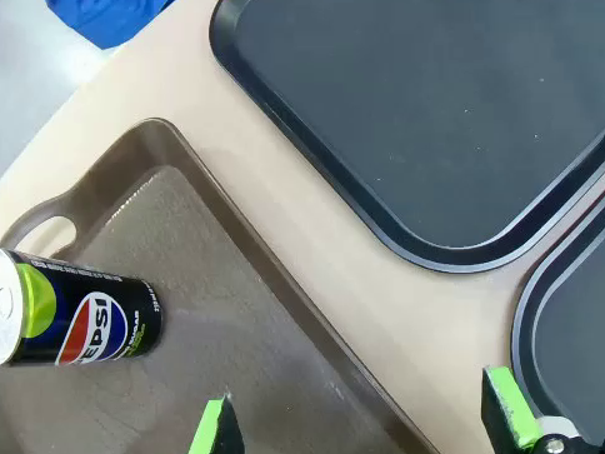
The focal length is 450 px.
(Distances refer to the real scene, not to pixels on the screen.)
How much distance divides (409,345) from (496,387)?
4.78 inches

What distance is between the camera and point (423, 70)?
25.5 centimetres

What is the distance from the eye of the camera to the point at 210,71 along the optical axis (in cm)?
29.3

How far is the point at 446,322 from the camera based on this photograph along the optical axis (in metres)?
0.23

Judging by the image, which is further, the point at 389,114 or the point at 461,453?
the point at 389,114

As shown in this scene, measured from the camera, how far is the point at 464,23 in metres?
0.25

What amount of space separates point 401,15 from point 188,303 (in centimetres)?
22.3

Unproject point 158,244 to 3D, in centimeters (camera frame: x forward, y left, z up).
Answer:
(27.6, 9.1, -1.0)

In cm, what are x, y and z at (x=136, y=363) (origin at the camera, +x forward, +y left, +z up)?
(26.6, 10.6, -8.5)

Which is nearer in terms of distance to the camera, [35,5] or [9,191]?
[9,191]

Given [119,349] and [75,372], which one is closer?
[119,349]

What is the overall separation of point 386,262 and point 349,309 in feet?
0.11

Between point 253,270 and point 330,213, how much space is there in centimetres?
5.5

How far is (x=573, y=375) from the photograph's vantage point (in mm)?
205

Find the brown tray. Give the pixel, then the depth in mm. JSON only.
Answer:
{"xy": [185, 305], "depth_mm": 264}

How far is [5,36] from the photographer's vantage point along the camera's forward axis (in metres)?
1.36

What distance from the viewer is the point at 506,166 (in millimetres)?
234

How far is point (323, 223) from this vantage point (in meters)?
0.26

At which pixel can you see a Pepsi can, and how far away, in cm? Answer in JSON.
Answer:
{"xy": [60, 319], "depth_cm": 17.6}
